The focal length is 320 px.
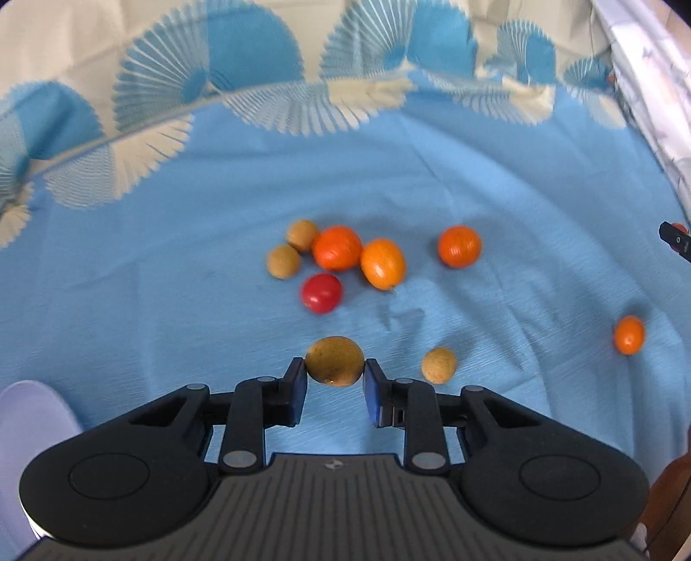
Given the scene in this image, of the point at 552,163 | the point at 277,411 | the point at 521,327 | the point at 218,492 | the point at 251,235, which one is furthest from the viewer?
the point at 552,163

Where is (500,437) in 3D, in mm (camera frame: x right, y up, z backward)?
(38, -34, -62)

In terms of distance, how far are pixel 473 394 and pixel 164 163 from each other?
0.382 meters

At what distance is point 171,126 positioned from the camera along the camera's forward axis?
1.101 ft

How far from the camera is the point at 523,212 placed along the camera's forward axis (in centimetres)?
28.4

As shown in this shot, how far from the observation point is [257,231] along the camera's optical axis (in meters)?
0.277

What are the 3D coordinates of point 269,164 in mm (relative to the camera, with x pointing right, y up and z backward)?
(-71, 131, -314)

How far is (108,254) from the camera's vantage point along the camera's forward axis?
0.878 ft

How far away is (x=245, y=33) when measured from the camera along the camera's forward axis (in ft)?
0.998

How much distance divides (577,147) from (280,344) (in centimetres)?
49.9

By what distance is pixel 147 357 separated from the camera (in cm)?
22.4

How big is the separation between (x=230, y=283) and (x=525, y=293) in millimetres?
254

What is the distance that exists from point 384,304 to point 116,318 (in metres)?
0.234

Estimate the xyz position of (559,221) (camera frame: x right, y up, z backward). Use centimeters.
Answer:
(22.8, 7.0, -26.7)

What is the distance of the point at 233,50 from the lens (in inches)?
12.48

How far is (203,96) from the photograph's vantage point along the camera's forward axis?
0.350 meters

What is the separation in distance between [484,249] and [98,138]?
1.644 ft

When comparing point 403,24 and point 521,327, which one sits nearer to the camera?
point 521,327

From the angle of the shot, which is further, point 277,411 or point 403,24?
point 403,24

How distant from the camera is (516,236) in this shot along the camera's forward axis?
27.7cm

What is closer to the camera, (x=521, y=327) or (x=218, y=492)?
(x=218, y=492)

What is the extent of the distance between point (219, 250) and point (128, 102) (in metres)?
0.277

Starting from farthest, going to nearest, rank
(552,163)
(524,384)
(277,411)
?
(552,163) → (524,384) → (277,411)
